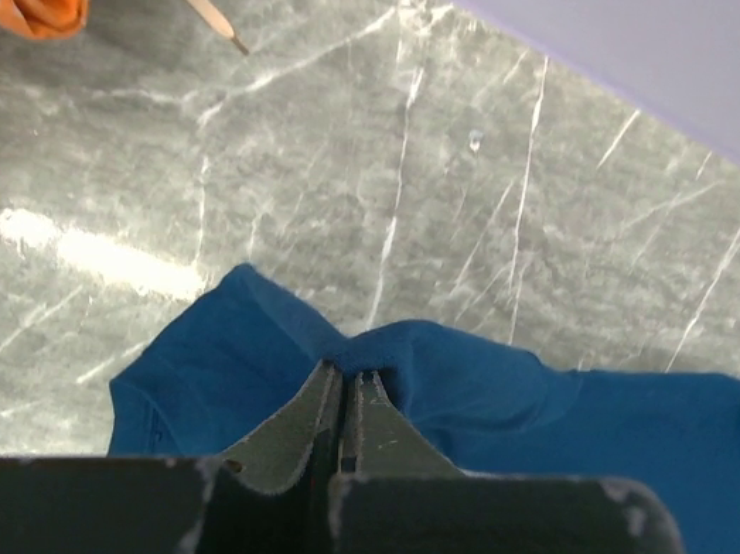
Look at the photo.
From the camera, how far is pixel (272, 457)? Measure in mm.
The depth is 79mm.
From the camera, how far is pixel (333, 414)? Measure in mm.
The depth is 102mm.
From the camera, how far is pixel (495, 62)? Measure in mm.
The depth is 422mm.
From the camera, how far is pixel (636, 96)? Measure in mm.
The depth is 453mm.
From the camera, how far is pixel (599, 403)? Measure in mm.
The depth is 420mm.
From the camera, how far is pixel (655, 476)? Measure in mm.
The depth is 434mm.
